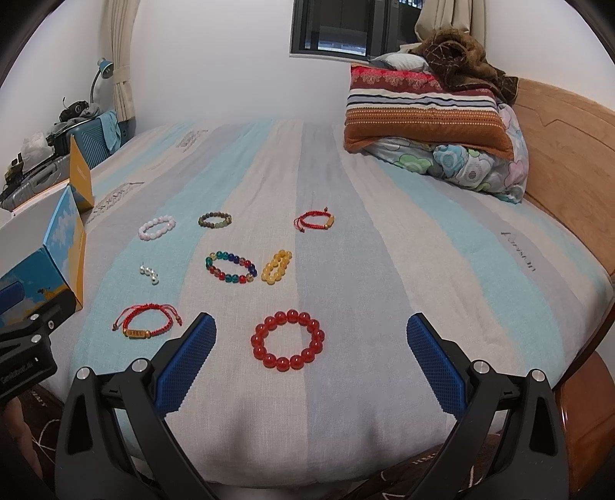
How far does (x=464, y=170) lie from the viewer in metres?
0.661

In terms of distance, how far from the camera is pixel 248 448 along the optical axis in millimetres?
141

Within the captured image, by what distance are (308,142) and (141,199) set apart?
0.691 metres

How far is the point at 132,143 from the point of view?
34.53 inches

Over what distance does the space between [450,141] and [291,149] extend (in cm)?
58.4

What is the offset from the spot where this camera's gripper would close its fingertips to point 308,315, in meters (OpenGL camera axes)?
(-0.008, -0.035, -0.126)

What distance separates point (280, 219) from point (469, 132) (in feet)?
2.304

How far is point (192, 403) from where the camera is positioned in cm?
16.4

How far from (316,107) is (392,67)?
1.567 ft

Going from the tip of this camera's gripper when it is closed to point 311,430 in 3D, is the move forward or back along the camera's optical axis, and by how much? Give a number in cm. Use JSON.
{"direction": "forward", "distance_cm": 3.2}

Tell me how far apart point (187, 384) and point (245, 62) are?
1378 mm

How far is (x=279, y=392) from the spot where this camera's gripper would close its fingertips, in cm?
11.6

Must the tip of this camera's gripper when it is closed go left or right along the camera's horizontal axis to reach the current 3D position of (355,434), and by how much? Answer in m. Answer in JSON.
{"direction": "right", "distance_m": 0.035}

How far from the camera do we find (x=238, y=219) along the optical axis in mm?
408

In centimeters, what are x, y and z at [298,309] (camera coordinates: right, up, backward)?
(-1.8, -6.8, -26.7)

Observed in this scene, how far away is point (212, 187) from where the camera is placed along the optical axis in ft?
1.745

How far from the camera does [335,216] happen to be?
443mm

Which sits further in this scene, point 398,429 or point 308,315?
point 308,315

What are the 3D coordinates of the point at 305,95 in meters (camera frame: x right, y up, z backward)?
(-0.045, 0.823, -1.059)

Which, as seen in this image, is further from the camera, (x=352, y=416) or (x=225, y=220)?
(x=225, y=220)

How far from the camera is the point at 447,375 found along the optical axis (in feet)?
0.218

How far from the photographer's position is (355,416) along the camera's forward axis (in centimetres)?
17.3

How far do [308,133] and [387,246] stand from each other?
2.740 feet

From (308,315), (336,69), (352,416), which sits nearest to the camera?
(352,416)

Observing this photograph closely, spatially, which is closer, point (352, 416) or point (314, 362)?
point (352, 416)

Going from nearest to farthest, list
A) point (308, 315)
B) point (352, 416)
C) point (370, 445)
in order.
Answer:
point (370, 445)
point (352, 416)
point (308, 315)

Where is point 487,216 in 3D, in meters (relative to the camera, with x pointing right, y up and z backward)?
(0.486, 0.097, -0.530)
